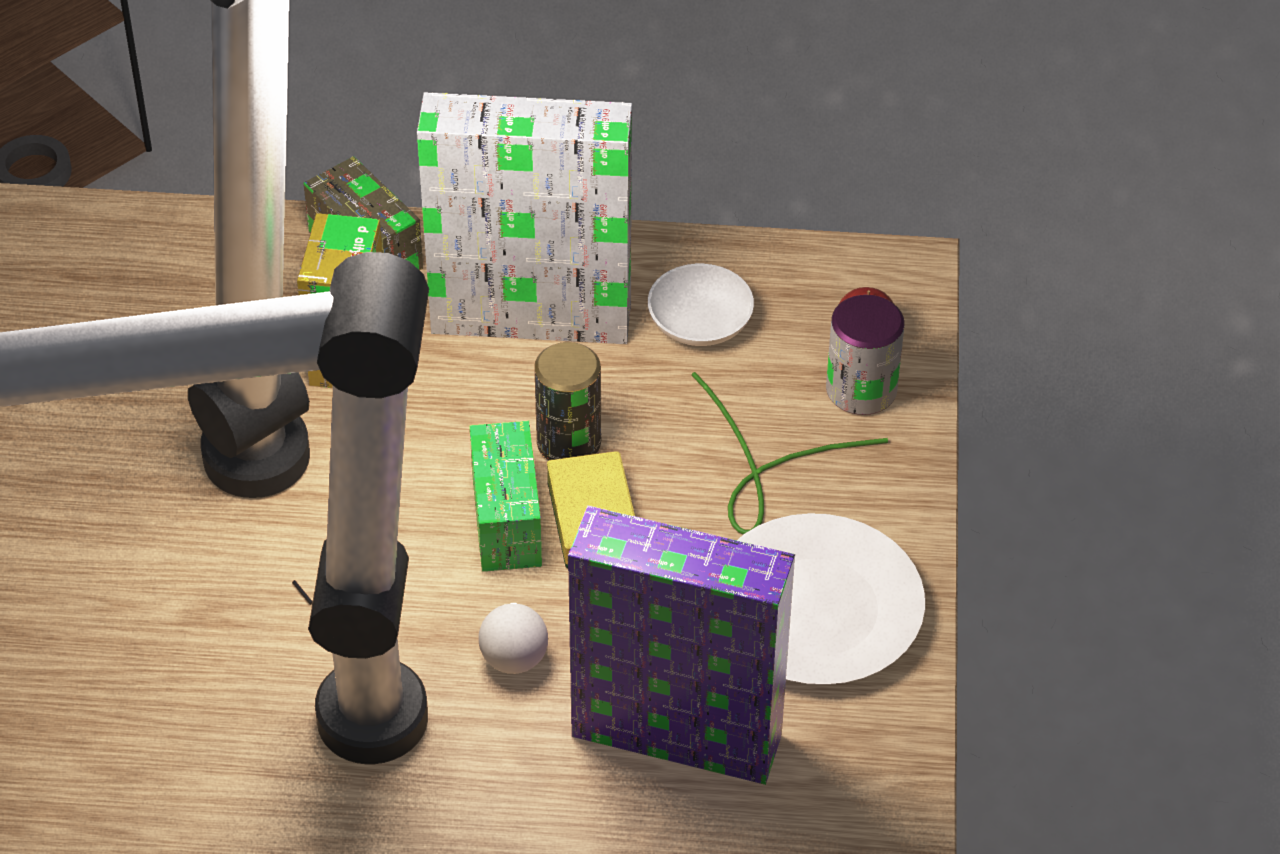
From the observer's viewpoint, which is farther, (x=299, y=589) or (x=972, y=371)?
(x=972, y=371)

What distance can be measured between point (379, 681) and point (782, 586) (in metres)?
0.40

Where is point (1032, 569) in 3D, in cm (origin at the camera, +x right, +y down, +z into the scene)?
(51.8, 18.8, 387.3)

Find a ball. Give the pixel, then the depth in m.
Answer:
(513, 638), 2.763 m

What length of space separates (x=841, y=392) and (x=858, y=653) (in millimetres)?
317

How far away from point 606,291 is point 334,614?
0.59m

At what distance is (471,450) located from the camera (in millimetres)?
2908

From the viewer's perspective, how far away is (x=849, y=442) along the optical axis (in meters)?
3.00

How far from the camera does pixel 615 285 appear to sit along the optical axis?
3.02 meters

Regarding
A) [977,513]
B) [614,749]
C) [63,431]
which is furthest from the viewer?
[977,513]

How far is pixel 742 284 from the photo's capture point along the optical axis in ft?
10.20

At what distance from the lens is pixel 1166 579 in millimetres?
3864

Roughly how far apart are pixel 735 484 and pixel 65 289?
2.492 ft

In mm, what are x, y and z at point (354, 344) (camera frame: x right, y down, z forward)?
(-225, -65, 2307)

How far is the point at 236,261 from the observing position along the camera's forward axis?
2674 mm

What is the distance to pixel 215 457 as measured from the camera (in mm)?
2939

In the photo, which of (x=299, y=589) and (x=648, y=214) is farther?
(x=648, y=214)

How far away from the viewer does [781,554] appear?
255.5 cm

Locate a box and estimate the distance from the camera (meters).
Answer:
(678,643), 2.602 meters
